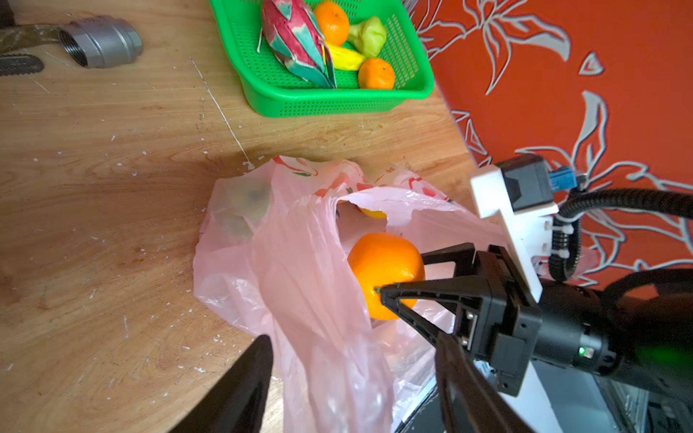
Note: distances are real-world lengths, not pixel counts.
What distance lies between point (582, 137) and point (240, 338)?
741 millimetres

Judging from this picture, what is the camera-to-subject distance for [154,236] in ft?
0.91

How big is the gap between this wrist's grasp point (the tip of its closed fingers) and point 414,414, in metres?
0.37

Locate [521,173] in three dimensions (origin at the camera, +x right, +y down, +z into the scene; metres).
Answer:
(0.114, -0.023, 0.162)

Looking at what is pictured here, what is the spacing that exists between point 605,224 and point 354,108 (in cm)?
60.7

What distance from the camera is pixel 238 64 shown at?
28.6 centimetres

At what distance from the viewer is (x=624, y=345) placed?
6.63 inches

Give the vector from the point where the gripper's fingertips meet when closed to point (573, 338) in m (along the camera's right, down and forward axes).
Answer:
(0.155, 0.034, 0.073)

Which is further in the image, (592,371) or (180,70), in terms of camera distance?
(180,70)

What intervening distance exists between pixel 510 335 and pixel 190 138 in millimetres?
397

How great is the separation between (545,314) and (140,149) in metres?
0.43

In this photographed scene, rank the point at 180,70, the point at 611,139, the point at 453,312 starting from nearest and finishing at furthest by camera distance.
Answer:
the point at 453,312 < the point at 180,70 < the point at 611,139

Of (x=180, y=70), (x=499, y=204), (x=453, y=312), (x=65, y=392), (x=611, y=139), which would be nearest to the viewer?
(x=499, y=204)

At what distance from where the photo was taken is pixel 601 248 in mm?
559

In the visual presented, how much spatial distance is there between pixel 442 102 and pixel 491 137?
0.541 ft

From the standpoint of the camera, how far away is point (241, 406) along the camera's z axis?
0.07 metres

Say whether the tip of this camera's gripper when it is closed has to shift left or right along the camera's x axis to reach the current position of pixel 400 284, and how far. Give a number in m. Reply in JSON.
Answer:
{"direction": "right", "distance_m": 0.043}

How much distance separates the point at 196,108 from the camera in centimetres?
33.8

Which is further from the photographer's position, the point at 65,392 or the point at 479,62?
the point at 479,62

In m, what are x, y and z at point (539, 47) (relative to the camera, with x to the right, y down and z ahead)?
(0.424, -0.340, 0.543)

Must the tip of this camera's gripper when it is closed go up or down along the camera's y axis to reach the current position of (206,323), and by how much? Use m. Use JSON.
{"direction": "down", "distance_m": 0.071}

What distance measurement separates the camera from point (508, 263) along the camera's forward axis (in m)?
0.20

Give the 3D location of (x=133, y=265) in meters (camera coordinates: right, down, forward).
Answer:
(-0.233, 0.056, 0.260)

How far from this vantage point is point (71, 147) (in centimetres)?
26.3

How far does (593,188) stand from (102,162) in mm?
859

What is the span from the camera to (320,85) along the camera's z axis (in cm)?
43.1

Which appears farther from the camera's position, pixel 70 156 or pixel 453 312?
pixel 70 156
